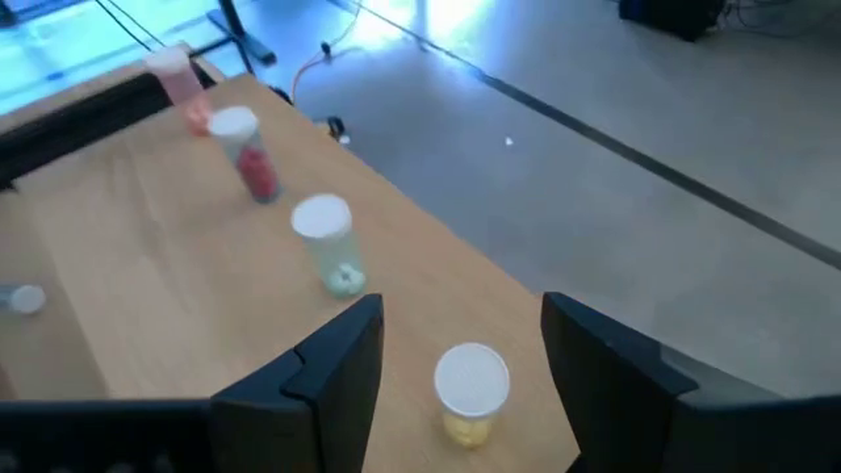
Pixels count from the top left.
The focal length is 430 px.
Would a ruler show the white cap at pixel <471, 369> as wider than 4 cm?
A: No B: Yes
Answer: A
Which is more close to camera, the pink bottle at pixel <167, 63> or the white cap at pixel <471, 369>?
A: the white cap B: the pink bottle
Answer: A
